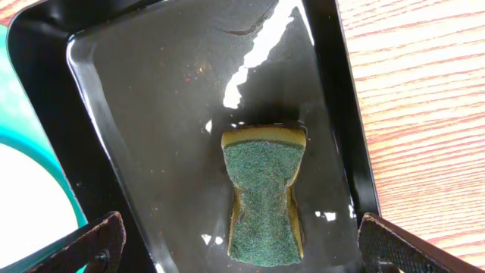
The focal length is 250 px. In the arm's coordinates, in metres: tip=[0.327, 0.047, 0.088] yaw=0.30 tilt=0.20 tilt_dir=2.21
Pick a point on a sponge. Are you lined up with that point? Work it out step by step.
Sponge: at (264, 199)
Spot straight below the gripper: (247, 167)
Error right in the image ≈ 0.011 m
Error up in the image ≈ -0.021 m
Image right, in the arm's axes = (cos(yaw), sin(yaw)) = (cos(0.30), sin(0.30)) = (0.955, 0.296)
Image up, in the arm's axes = (-sin(yaw), cos(yaw)) = (-0.296, 0.955)
Move = error right × image right + error up × image up = 0.011 × (0.955, 0.296) + (-0.021) × (-0.296, 0.955) = (0.017, -0.017) m
New position = tip + move = (0.327, 0.047) + (0.017, -0.017) = (0.344, 0.030) m
Distance to move = √(0.017² + (-0.017)²) = 0.024 m
Lined up (within 0.02 m)? 0.024 ≥ 0.02, so no
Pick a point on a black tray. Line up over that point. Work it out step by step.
Black tray: at (151, 98)
Spot straight below the gripper: (247, 167)
Error right in the image ≈ -0.072 m
Error up in the image ≈ 0.040 m
Image right, in the arm's axes = (cos(yaw), sin(yaw)) = (cos(0.30), sin(0.30)) = (0.955, 0.296)
Image up, in the arm's axes = (-sin(yaw), cos(yaw)) = (-0.296, 0.955)
Move = error right × image right + error up × image up = -0.072 × (0.955, 0.296) + 0.040 × (-0.296, 0.955) = (-0.081, 0.017) m
New position = tip + move = (0.327, 0.047) + (-0.081, 0.017) = (0.246, 0.064) m
Distance to move = √((-0.081)² + 0.017²) = 0.083 m
Lined up before the move (within 0.02 m)? 0.083 ≥ 0.02, so no
